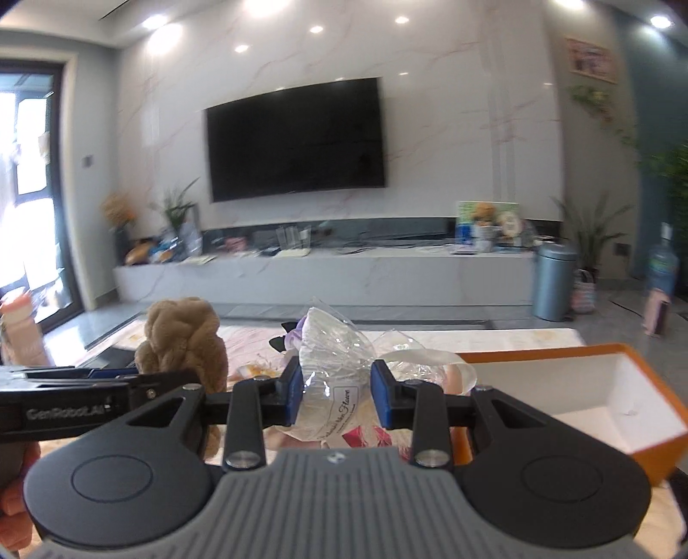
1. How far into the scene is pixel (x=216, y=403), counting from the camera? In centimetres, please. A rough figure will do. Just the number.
8
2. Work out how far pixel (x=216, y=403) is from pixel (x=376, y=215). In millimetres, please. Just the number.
1979
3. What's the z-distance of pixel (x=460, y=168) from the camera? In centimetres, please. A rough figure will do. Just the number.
177
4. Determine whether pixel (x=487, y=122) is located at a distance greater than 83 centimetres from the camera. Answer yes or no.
Yes
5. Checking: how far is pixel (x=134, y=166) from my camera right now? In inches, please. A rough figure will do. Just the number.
86
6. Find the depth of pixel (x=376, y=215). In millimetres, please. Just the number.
1980
